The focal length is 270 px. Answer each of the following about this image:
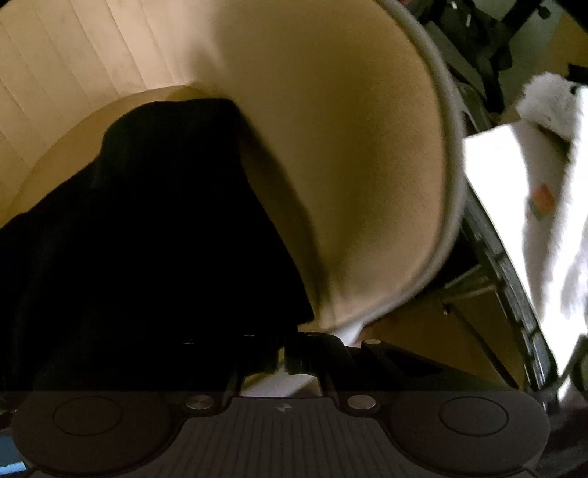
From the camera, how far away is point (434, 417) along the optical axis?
4.8 cm

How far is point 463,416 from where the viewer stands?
4.6cm
